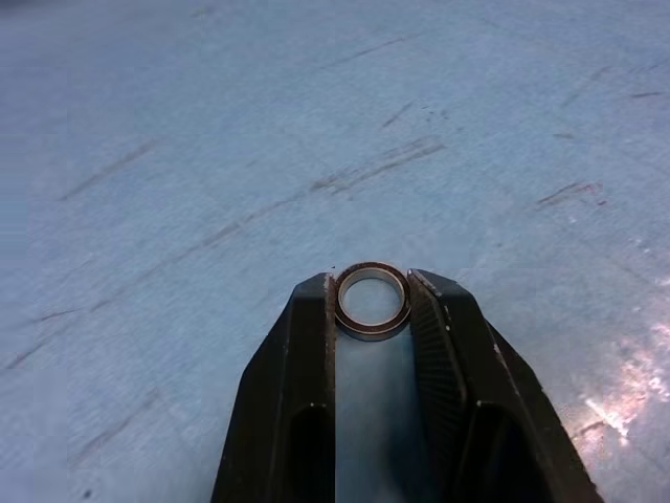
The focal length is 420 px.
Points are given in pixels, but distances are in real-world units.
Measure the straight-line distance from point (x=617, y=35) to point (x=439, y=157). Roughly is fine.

Approx. 11 cm.

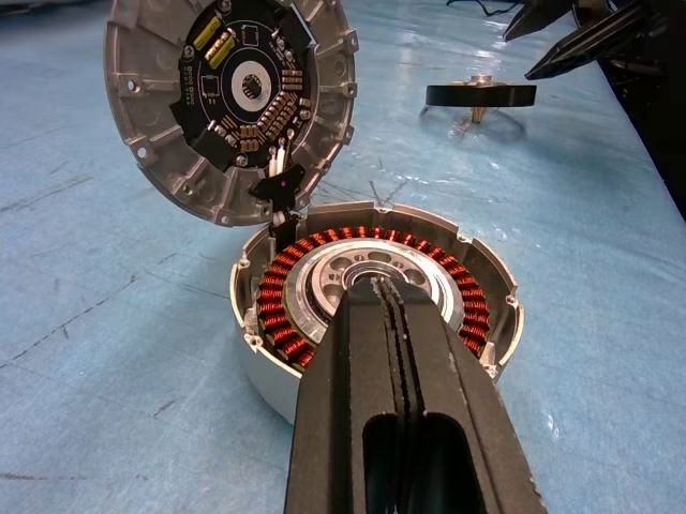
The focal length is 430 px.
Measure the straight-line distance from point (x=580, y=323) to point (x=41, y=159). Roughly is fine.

Approx. 30 cm.

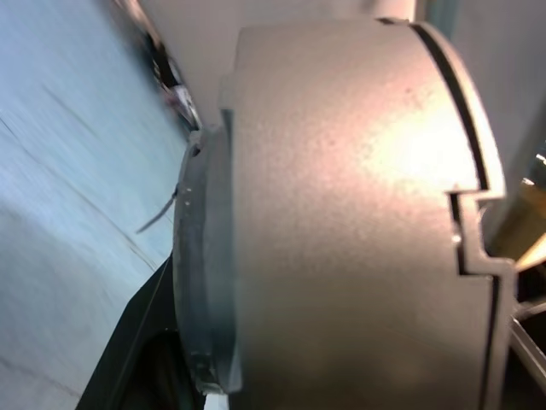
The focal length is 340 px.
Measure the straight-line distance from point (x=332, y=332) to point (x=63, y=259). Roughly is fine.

Approx. 15 cm.

